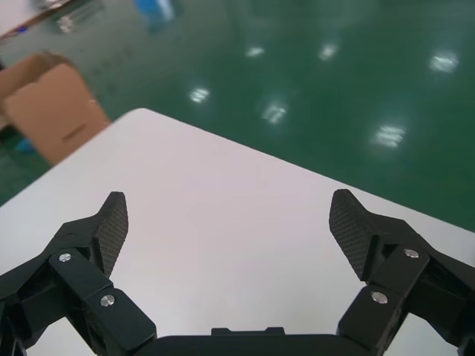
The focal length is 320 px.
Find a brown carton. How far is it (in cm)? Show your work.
Pixel: (38, 92)
Edge pixels: (15, 126), (81, 77)
Size in pixels = sqrt((81 - 15)^2 + (126 - 77)^2) = 82 px
Real size ≈ 26.5 cm
Depth = focal length * real size / size in pixels = 320 * 26.5 / 82 = 103.4 cm
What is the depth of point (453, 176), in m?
1.08
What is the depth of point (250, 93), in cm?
188.3
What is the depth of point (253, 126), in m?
1.67
